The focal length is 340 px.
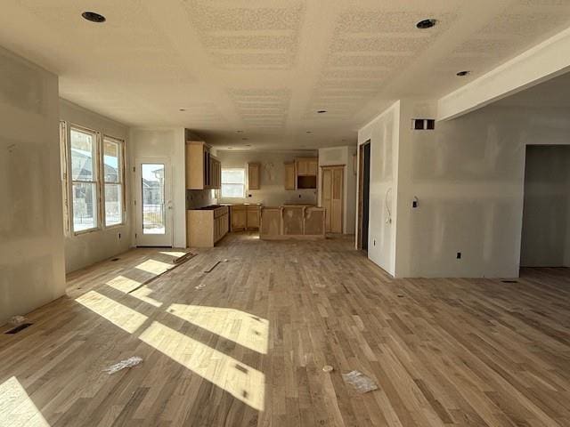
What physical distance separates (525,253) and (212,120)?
20.8ft

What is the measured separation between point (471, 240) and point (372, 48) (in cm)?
357

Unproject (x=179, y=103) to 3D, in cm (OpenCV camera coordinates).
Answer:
(-165, -172, 534)

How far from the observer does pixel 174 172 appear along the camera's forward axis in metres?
7.70

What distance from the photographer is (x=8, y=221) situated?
342cm

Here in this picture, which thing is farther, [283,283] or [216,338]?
[283,283]

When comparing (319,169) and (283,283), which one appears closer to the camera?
(283,283)

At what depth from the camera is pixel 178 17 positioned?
265 cm

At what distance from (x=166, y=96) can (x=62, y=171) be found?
202cm

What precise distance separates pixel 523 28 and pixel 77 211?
20.8 feet

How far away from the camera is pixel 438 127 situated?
5.22 meters

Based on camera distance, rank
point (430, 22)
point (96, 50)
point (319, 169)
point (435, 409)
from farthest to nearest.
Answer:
point (319, 169) → point (96, 50) → point (430, 22) → point (435, 409)

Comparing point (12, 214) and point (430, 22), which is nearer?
point (430, 22)

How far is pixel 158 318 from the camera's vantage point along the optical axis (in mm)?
3572

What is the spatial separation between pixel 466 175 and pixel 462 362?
11.2ft

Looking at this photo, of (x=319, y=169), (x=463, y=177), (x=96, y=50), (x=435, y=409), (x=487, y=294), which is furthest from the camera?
(x=319, y=169)

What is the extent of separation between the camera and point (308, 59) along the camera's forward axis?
11.4 ft

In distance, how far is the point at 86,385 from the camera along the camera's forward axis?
2.32m

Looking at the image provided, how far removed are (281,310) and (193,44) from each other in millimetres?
2845

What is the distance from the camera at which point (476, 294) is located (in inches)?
176

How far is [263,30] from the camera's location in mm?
2879

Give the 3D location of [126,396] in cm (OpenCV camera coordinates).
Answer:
(-102, 119, 221)

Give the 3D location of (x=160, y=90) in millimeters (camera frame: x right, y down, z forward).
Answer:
(-1680, -1668, 4613)
